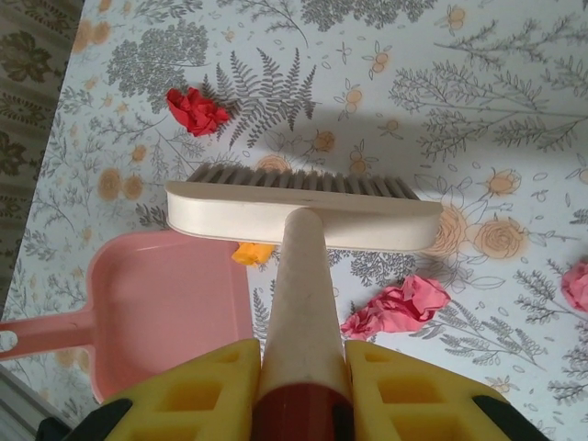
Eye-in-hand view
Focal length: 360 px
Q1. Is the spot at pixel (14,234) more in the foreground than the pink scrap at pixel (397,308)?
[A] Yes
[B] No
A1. B

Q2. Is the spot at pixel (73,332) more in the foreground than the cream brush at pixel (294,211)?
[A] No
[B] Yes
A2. A

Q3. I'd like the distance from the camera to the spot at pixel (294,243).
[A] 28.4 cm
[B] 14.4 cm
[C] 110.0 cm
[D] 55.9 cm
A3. B

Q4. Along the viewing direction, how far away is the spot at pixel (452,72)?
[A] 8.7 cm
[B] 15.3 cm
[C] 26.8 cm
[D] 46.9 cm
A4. C

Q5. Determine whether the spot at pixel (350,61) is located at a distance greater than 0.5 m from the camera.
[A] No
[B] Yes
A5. A

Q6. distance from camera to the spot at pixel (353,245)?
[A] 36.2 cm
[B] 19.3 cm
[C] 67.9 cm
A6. B

